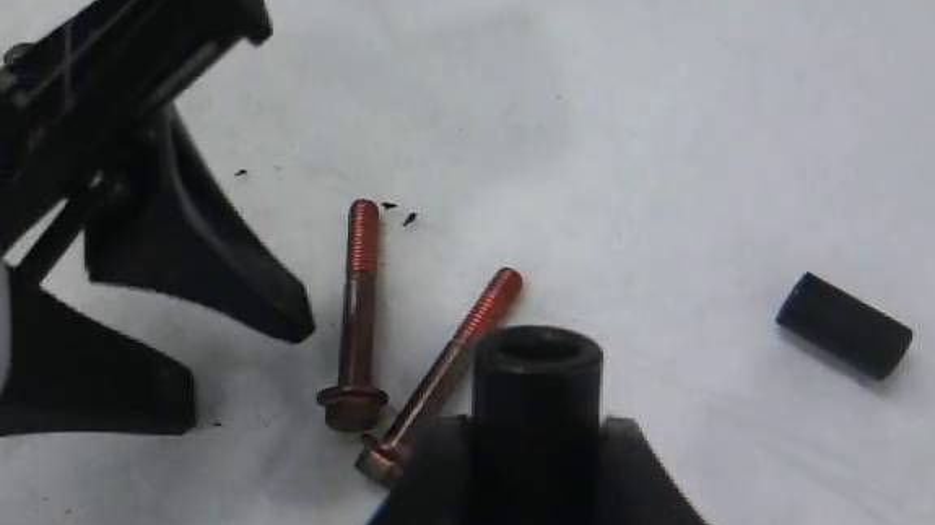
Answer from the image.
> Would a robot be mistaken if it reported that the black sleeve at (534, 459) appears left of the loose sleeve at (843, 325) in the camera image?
no
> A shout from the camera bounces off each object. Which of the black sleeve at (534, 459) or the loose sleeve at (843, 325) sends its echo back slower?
the loose sleeve
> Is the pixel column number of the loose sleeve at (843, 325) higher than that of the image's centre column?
yes
